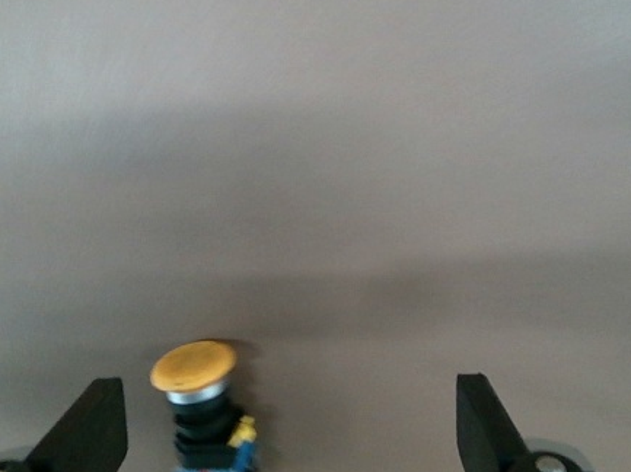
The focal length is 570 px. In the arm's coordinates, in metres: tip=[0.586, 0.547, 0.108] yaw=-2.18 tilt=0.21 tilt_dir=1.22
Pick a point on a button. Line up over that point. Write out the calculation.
Button: at (204, 424)
Going straight down, the gripper lands at: (349, 267)
Gap right in the picture ≈ -0.066 m
Gap up in the picture ≈ -0.072 m
Picture right, in the arm's axes = (cos(yaw), sin(yaw)) = (cos(-2.18), sin(-2.18)) = (-0.572, -0.820)
Picture up, in the arm's axes = (-sin(yaw), cos(yaw)) = (0.820, -0.572)
Move = gap right × picture right + gap up × picture up = -0.066 × (-0.572, -0.820) + (-0.072) × (0.820, -0.572) = (-0.021, 0.095) m
Goal = tip + move = (0.586, 0.547) + (-0.021, 0.095) = (0.565, 0.642) m
Length of the move = √((-0.021)² + 0.095²) = 0.097 m
Lined up to begin with (within 0.02 m)? 0.097 ≥ 0.02, so no
